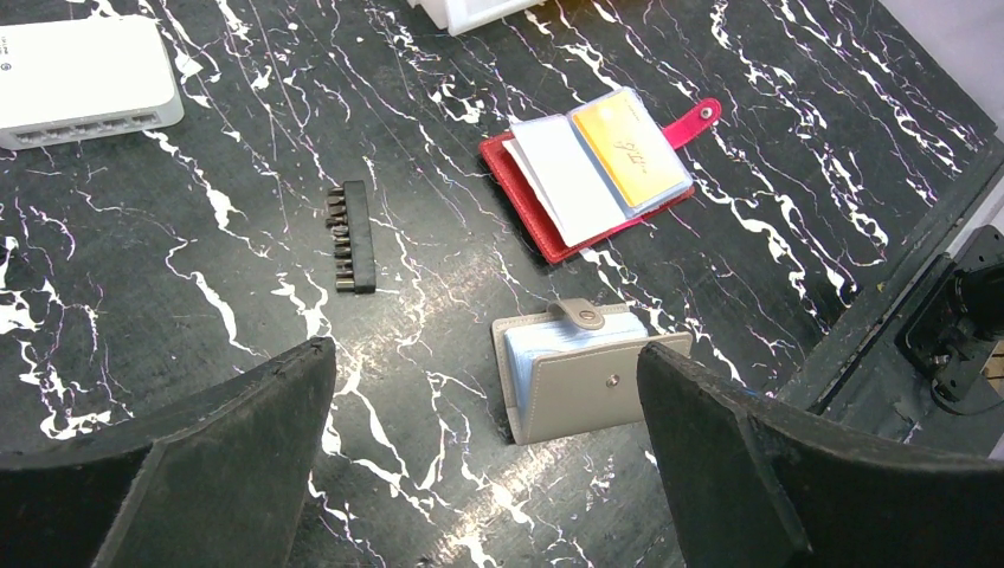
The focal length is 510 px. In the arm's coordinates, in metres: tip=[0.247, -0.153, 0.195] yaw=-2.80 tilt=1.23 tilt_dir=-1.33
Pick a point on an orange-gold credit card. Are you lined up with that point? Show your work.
Orange-gold credit card: at (615, 124)
Where the gripper would land if it went straight down: (409, 411)
Gap right in the image: about 0.143 m
Gap up in the image: about 0.217 m
Image right, in the arm's axes = (cos(yaw), sin(yaw)) = (cos(-2.80), sin(-2.80)) = (-0.942, -0.335)
Image up, in the arm's axes = (-sin(yaw), cos(yaw)) = (0.335, -0.942)
Move = gap right * image right + gap up * image up = 0.143 * (-0.942, -0.335) + 0.217 * (0.335, -0.942) = (-0.062, -0.252) m
Goal = tip + move = (0.247, -0.153) + (-0.062, -0.252) = (0.185, -0.405) m
Distance to move = sqrt((-0.062)^2 + (-0.252)^2) = 0.260 m
Lined up (within 0.02 m)? 0.260 >= 0.02, so no
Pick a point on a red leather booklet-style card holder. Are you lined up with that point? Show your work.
Red leather booklet-style card holder: at (702, 115)
Where the gripper would land if it went straight down: (409, 411)
Gap right in the image: about 0.226 m
Gap up in the image: about 0.243 m
Image right, in the arm's axes = (cos(yaw), sin(yaw)) = (cos(-2.80), sin(-2.80)) = (-0.942, -0.335)
Image up, in the arm's axes = (-sin(yaw), cos(yaw)) = (0.335, -0.942)
Move = gap right * image right + gap up * image up = 0.226 * (-0.942, -0.335) + 0.243 * (0.335, -0.942) = (-0.131, -0.305) m
Goal = tip + move = (0.247, -0.153) + (-0.131, -0.305) = (0.116, -0.458) m
Distance to move = sqrt((-0.131)^2 + (-0.305)^2) = 0.332 m
Lined up (within 0.02 m)? 0.332 >= 0.02, so no
